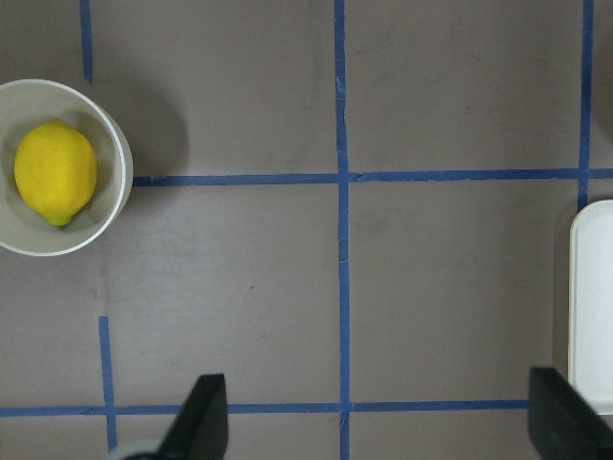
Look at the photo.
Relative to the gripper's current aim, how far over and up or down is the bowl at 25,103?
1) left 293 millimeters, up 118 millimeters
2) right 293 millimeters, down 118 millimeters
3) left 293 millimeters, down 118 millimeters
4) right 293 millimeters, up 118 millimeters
1

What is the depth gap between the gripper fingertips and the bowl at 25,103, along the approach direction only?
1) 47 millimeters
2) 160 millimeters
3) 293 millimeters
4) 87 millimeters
3

